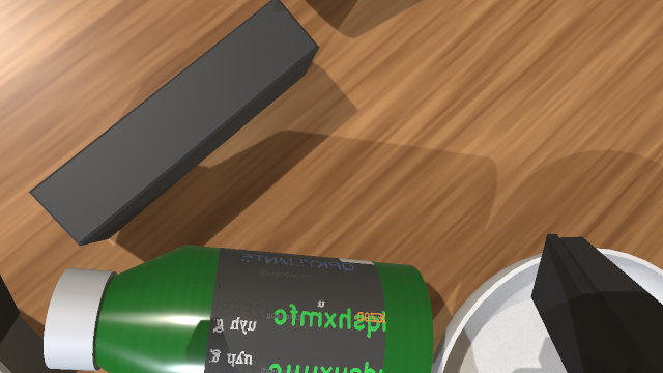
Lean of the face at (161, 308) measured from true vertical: 53°
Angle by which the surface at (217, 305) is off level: 25°
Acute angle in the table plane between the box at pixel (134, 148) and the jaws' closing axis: 40°
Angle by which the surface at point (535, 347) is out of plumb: 90°
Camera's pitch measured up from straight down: 11°
